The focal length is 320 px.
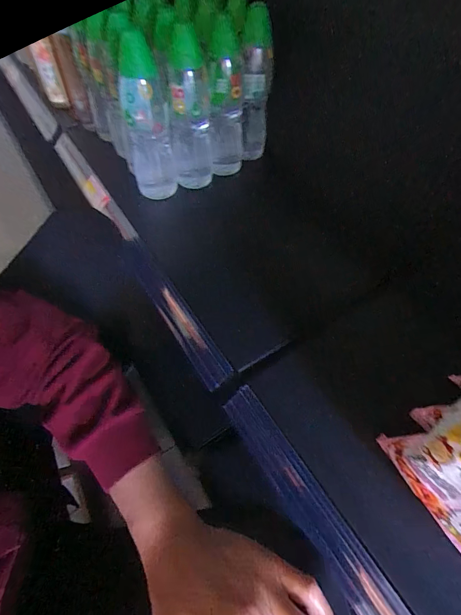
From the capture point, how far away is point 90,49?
499mm

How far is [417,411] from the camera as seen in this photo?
0.382 m

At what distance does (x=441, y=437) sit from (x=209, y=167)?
583mm

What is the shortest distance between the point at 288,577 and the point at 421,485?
15.7 cm

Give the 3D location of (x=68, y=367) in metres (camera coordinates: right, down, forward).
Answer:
(-0.165, 0.061, 0.327)

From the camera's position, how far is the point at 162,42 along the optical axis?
0.550 metres

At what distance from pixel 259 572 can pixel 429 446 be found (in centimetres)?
17.9

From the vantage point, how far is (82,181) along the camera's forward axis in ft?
2.095

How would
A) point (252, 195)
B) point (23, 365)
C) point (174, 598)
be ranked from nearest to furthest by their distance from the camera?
point (174, 598)
point (23, 365)
point (252, 195)

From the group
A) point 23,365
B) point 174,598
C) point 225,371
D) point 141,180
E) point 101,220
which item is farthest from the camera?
point 141,180

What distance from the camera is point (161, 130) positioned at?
0.508m

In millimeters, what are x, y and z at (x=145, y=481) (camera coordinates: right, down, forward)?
(-76, 156, 288)

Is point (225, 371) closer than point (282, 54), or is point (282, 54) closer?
point (225, 371)

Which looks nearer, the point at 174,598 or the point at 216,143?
the point at 174,598

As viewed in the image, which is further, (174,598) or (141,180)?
(141,180)

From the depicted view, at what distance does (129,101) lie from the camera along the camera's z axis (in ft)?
1.527

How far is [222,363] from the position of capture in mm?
433

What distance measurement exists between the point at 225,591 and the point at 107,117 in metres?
0.696

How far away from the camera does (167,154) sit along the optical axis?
0.564 meters

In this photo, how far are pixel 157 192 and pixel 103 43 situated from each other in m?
0.224

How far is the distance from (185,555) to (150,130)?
531mm

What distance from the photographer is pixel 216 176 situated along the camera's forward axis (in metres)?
0.666

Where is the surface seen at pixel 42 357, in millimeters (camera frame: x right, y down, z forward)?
(-186, 50, 319)
